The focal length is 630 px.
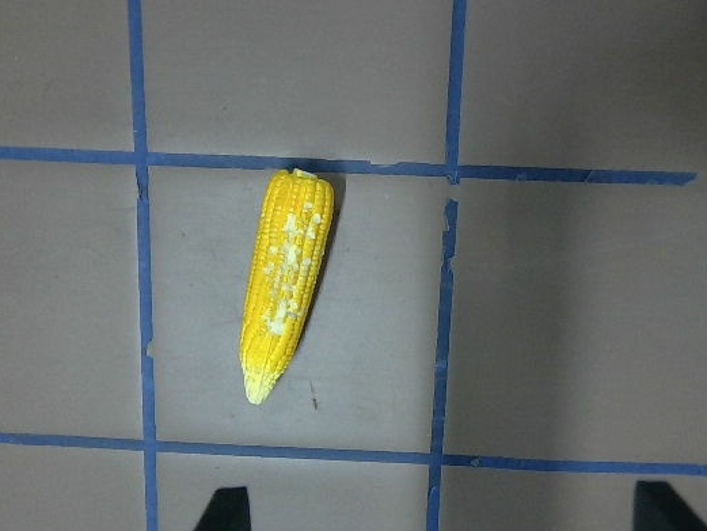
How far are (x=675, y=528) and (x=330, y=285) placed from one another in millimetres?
395

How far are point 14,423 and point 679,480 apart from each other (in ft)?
1.849

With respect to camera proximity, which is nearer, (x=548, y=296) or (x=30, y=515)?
(x=548, y=296)

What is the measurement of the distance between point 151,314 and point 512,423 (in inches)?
12.16

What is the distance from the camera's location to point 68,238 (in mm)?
513

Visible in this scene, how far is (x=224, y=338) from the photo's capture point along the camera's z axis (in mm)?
519

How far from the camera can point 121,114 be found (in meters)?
0.491

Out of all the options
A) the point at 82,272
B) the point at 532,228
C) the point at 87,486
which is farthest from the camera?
the point at 87,486

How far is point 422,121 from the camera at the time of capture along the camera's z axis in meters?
0.473

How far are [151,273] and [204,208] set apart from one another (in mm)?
70

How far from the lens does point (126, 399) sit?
536mm

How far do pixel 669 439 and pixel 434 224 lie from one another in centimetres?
26.5

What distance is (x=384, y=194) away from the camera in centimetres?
48.6

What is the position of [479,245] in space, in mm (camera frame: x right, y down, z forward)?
(99, -16, 487)

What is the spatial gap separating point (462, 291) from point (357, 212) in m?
0.104

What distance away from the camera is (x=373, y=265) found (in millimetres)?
498

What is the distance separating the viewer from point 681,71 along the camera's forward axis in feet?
1.477

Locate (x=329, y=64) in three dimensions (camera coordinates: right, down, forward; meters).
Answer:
(-0.018, -0.150, 0.471)

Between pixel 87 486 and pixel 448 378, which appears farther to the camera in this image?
pixel 87 486

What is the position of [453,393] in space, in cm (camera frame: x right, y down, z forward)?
(8.3, 10.5, 51.2)

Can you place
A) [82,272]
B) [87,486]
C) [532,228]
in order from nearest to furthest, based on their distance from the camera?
[532,228], [82,272], [87,486]

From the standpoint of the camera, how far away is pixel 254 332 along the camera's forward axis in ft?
1.550

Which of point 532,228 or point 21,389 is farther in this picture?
point 21,389
